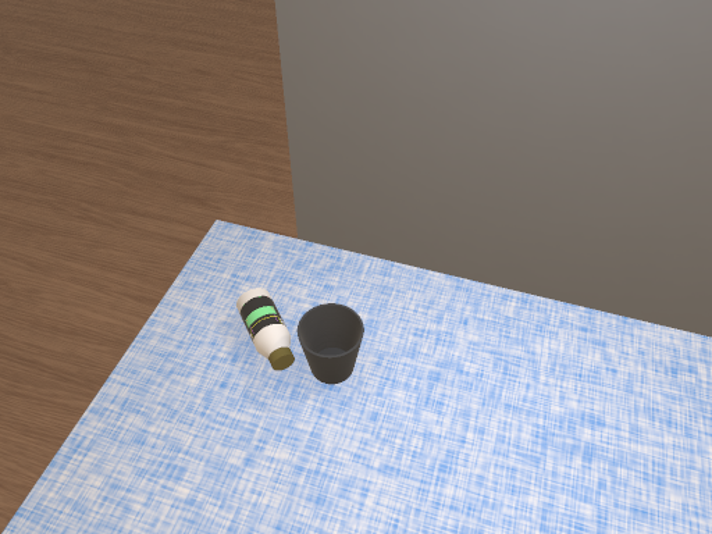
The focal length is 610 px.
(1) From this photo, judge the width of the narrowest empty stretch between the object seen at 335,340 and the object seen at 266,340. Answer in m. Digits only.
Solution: 0.015
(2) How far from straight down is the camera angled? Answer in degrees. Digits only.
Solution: 42
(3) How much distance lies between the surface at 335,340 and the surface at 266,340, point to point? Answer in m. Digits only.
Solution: 0.090
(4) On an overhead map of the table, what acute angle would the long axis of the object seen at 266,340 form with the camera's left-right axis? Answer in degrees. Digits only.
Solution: 64
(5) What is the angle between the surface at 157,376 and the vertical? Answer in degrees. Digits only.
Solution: 90
